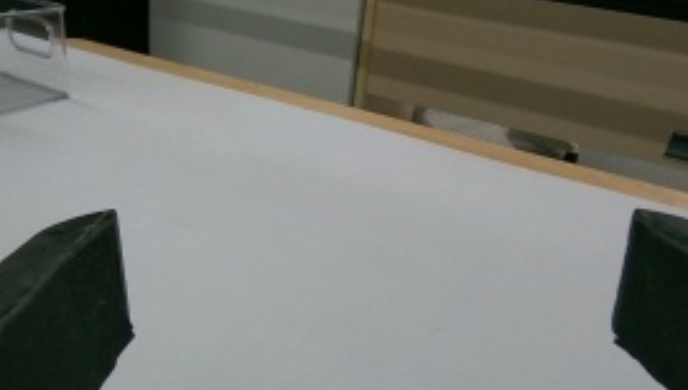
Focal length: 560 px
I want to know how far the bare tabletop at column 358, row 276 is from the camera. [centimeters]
27.6 centimeters
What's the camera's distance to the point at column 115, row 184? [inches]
13.0 inches
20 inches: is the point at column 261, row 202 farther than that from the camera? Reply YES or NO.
NO
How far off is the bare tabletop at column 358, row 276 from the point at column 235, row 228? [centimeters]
7.5 centimeters
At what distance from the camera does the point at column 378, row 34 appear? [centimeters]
151.0 centimeters
